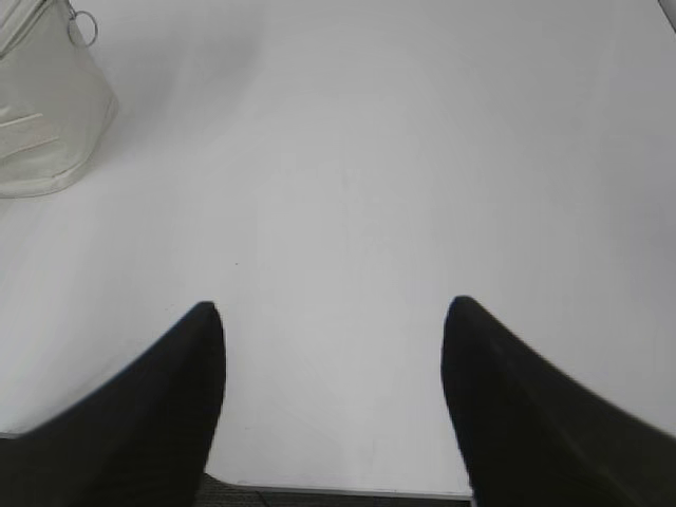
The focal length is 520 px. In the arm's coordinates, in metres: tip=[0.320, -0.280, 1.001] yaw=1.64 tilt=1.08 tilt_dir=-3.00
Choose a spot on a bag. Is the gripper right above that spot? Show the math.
Bag: pixel (57, 99)
Spot straight below the gripper: (374, 504)
Gap right in the picture: about -0.219 m
Gap up in the picture: about 0.268 m
Picture right, in the arm's axes = (cos(yaw), sin(yaw)) = (cos(1.64), sin(1.64)) = (-0.069, 0.998)
Picture up, in the arm's axes = (-sin(yaw), cos(yaw)) = (-0.998, -0.069)
Move = gap right * picture right + gap up * picture up = -0.219 * (-0.069, 0.998) + 0.268 * (-0.998, -0.069) = (-0.252, -0.237) m
Goal = tip + move = (0.320, -0.280) + (-0.252, -0.237) = (0.068, -0.517) m
Distance to move = sqrt((-0.252)^2 + (-0.237)^2) = 0.346 m
Lined up (within 0.02 m)? 0.346 >= 0.02, so no
